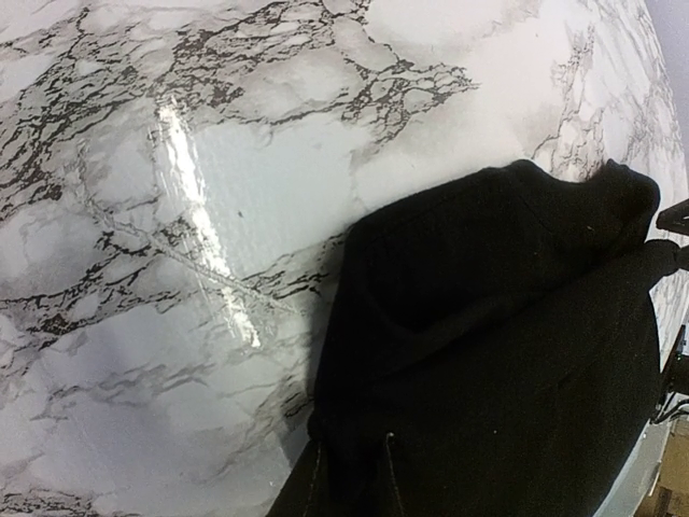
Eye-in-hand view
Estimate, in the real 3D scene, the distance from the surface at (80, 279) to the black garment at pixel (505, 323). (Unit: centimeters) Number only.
14.3
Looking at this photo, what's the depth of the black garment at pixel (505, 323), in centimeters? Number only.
13.4
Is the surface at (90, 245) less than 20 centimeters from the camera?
Yep
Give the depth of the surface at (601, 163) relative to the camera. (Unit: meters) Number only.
0.200
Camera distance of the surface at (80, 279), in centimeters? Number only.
7.3
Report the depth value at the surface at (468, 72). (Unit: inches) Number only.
5.2
